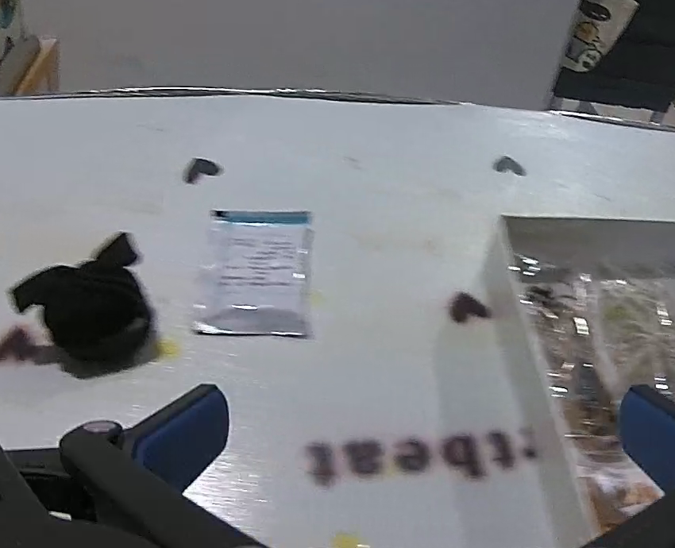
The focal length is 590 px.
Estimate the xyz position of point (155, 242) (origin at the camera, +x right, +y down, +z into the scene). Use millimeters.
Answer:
(-125, -20, 392)

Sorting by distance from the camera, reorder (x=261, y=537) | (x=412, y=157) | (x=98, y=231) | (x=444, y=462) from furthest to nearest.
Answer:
(x=412, y=157) → (x=98, y=231) → (x=444, y=462) → (x=261, y=537)

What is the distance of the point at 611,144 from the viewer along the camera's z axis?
1.770ft

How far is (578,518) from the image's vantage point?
246mm

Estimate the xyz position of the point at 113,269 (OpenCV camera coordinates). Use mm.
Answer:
(-127, -2, 318)

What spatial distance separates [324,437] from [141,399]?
10.3cm

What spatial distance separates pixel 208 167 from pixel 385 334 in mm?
198

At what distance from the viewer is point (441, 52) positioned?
114.4 centimetres

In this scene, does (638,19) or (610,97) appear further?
(610,97)

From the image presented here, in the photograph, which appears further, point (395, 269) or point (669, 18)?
point (669, 18)

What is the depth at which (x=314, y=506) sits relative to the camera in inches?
11.16

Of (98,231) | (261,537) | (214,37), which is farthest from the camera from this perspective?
(214,37)

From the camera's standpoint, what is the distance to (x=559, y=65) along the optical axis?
1.205 meters

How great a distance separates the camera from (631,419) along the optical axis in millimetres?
124

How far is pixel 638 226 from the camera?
383 millimetres

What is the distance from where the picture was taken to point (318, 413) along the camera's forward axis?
32.0 centimetres

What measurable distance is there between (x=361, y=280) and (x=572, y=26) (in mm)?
1035

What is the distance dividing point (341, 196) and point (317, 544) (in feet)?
0.844

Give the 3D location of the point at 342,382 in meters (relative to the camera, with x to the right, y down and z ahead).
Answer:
(0.002, 0.062, 0.335)

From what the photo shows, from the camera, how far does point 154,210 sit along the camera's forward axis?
0.412m

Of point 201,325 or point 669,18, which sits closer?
point 201,325

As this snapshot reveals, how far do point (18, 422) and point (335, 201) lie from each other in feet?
0.884

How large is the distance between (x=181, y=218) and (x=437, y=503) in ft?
0.840
